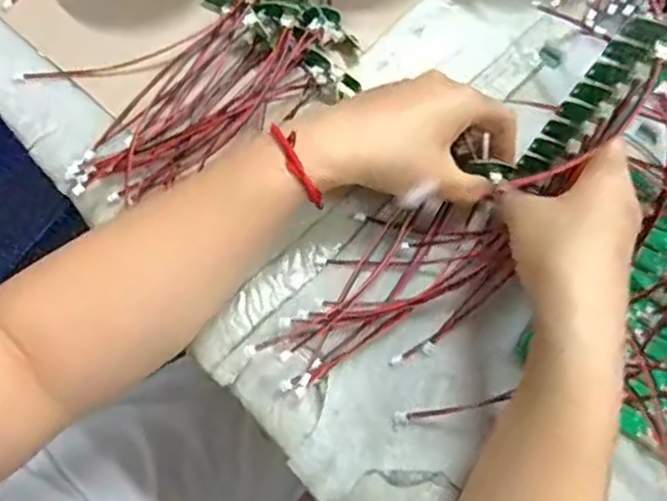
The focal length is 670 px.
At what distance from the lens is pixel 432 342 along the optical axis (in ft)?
1.380

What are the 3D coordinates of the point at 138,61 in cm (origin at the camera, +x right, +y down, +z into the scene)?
(-13.9, -13.5, 45.9)

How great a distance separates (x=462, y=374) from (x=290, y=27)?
0.823 ft

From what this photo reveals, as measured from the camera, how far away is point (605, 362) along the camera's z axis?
0.341 m

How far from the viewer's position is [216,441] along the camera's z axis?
58.1 centimetres

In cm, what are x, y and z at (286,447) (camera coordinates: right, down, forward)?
(-2.9, 11.4, 39.9)

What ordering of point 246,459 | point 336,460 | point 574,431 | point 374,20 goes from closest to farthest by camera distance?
point 574,431 < point 336,460 < point 374,20 < point 246,459

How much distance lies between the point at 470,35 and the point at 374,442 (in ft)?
0.987

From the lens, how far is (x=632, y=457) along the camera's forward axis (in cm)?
41.1

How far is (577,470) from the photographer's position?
1.094 ft

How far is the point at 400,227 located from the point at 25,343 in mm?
230

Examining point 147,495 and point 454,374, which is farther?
point 147,495

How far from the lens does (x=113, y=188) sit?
1.389 ft

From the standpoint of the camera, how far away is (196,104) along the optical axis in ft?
1.472

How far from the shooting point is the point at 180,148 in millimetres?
433

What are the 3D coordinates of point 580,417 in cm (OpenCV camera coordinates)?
(11.5, 7.8, 33.7)

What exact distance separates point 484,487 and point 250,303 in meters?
0.165

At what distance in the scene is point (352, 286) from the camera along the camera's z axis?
0.417 meters

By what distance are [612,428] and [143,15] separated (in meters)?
0.394

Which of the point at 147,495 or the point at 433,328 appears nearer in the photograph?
the point at 433,328

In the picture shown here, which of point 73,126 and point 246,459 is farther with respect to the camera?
point 246,459

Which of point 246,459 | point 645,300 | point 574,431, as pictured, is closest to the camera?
point 574,431

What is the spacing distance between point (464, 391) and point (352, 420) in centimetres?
7.0
